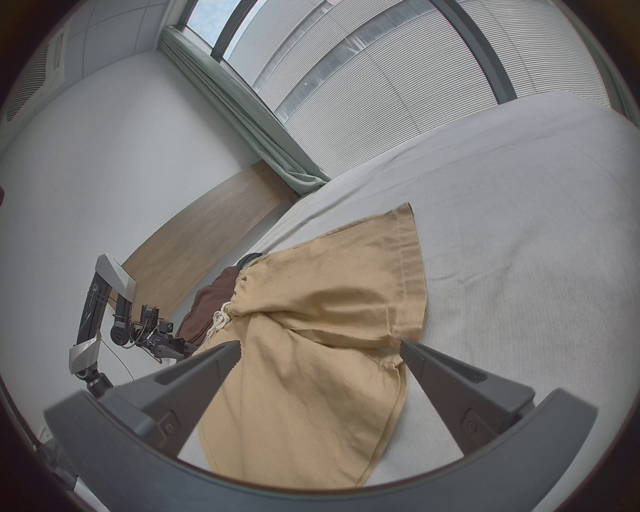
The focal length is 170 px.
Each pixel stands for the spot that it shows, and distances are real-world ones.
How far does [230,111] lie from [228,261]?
1.149 m

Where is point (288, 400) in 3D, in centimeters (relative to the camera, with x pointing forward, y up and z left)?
(13.3, -13.6, 2.9)

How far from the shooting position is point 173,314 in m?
0.768

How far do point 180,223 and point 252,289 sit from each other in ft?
2.847

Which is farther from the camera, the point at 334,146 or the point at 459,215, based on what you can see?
the point at 334,146

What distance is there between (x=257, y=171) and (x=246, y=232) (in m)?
0.522

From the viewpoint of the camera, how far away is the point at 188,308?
2.703ft

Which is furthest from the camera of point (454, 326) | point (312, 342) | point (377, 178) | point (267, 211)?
point (267, 211)

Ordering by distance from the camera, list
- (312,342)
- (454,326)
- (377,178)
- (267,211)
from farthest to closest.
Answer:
(267,211), (377,178), (312,342), (454,326)

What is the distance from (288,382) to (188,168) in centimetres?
136.3

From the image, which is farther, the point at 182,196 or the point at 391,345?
the point at 182,196

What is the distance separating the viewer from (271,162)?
3.857ft

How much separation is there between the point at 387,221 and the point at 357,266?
0.342 ft

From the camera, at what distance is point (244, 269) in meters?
0.491

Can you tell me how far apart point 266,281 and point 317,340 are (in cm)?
24.6

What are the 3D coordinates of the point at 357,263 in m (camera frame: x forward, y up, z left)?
(0.213, -0.008, -0.048)

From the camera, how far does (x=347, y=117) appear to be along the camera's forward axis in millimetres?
890

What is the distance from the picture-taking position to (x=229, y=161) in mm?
1124

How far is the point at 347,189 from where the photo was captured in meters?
0.652

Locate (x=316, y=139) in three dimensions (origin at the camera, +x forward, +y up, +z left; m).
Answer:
(1.081, 0.832, 0.012)

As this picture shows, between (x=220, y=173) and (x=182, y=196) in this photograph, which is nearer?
(x=182, y=196)

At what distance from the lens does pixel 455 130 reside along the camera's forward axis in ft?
1.434

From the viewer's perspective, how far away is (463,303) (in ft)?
0.360
